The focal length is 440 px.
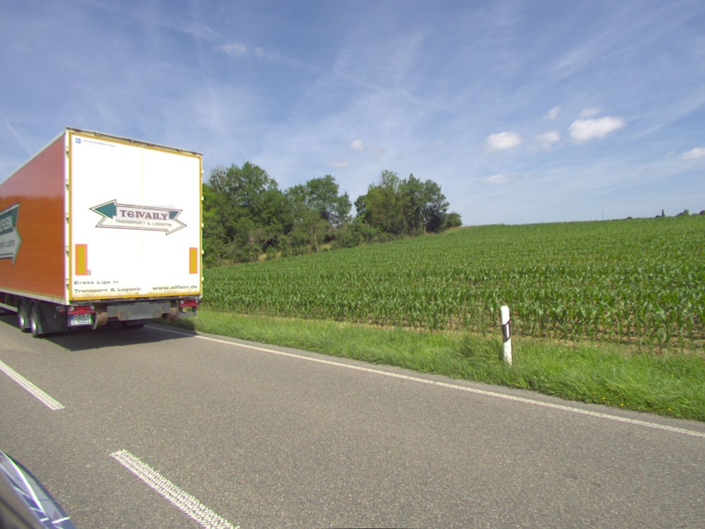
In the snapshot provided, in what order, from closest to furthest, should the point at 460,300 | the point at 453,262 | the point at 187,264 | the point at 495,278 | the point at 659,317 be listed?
the point at 187,264 < the point at 659,317 < the point at 460,300 < the point at 495,278 < the point at 453,262

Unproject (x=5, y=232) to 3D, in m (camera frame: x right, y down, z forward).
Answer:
(-9.55, -0.85, 12.60)

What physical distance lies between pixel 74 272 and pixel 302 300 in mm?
8579

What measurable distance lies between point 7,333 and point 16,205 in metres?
3.18

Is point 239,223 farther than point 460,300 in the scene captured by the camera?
No

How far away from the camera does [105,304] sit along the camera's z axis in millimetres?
7128

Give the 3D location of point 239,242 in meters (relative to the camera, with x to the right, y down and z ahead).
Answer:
(-2.24, -0.43, 8.86)

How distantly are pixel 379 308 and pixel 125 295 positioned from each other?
25.0 feet

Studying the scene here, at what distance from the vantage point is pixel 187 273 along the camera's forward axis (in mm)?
8061

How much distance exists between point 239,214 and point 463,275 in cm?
1443

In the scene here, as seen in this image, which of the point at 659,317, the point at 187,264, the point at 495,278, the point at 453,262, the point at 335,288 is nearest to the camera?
the point at 187,264

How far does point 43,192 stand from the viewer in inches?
368

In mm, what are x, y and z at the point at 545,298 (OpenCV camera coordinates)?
(4980, 855, 11090)

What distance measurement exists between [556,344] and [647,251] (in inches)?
764

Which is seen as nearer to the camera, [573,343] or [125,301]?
[125,301]

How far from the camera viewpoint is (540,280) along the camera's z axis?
1646 cm

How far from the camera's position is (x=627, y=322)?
916 centimetres

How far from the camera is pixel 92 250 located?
23.0 ft

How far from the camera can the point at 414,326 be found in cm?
1158

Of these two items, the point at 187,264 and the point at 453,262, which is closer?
the point at 187,264

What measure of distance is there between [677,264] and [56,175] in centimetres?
2026

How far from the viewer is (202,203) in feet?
27.2

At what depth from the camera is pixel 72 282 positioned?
7.86m
